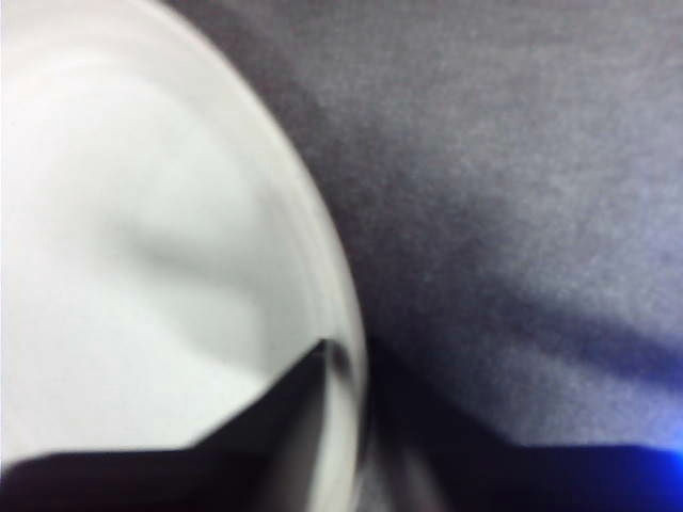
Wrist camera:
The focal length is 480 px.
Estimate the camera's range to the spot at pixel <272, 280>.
13.8 cm
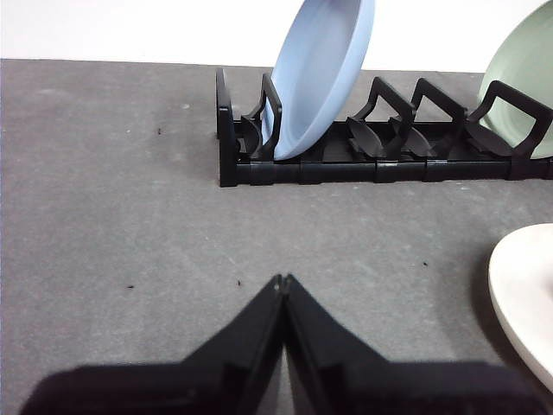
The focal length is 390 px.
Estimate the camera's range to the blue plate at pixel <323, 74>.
38.9 cm
